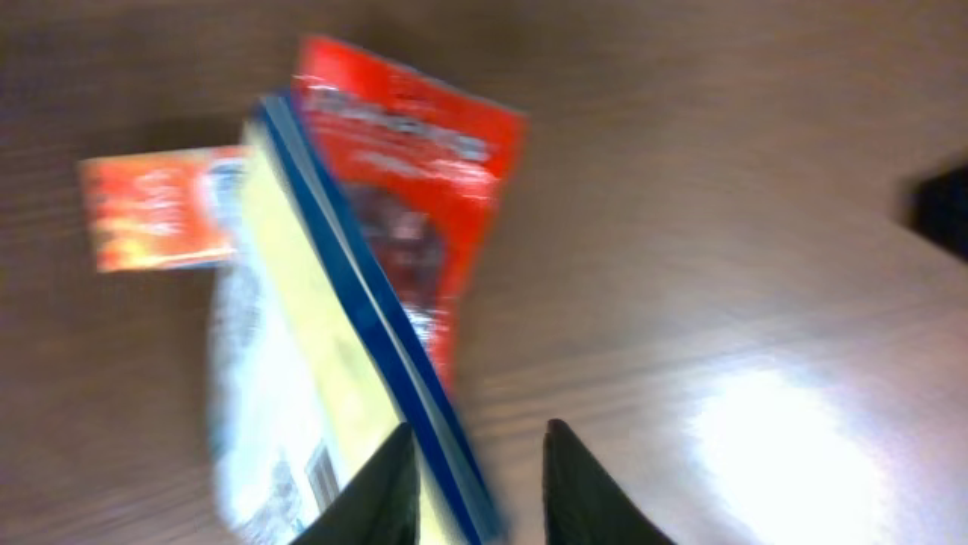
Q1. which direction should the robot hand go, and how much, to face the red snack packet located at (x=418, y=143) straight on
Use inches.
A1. Roughly 1.3 inches to the left and 0.8 inches up.

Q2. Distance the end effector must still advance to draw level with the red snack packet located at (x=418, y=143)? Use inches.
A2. 7.3 inches.

